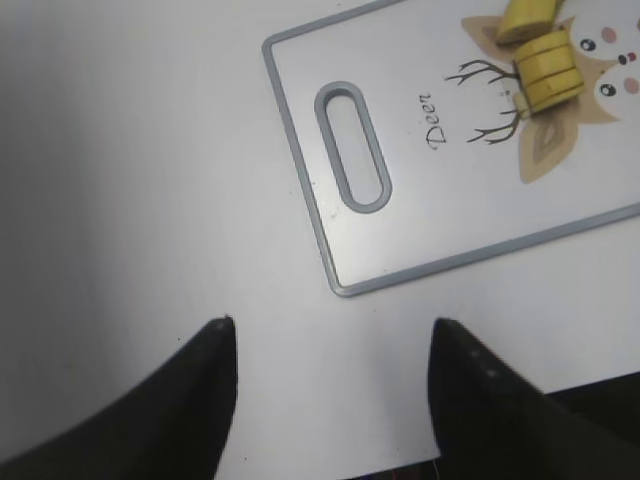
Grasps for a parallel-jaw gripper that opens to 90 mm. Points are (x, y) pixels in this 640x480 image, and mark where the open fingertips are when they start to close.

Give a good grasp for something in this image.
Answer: [[488, 86], [595, 74]]

